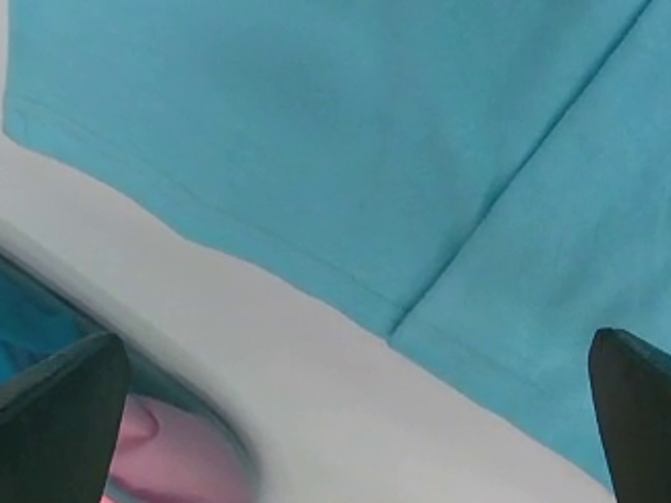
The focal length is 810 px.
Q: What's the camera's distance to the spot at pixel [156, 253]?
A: Close to 33.3 centimetres.
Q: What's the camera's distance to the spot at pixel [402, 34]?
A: Close to 22.3 centimetres.
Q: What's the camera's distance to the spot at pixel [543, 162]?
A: Close to 22.2 centimetres.
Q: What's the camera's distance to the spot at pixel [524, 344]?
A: Close to 26.3 centimetres.
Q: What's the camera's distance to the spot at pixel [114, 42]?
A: Close to 27.7 centimetres.
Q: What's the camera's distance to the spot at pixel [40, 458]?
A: Close to 11.2 centimetres.
